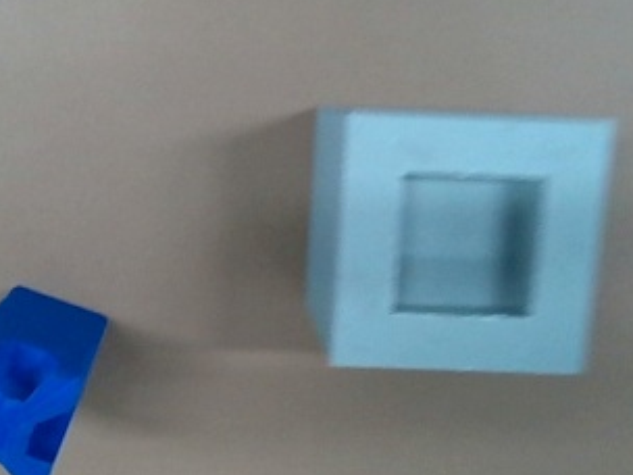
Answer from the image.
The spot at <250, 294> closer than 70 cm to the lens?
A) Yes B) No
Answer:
A
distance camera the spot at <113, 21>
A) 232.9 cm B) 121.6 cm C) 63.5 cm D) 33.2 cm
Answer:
D
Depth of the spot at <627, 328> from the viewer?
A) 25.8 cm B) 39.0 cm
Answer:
B
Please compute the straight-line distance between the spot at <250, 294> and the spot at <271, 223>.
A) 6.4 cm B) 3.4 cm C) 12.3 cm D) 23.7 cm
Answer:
B
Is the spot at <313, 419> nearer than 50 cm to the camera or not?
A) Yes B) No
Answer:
A
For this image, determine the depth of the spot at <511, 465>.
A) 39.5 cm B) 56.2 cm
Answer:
A
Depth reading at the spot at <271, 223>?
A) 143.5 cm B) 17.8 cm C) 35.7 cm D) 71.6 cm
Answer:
C
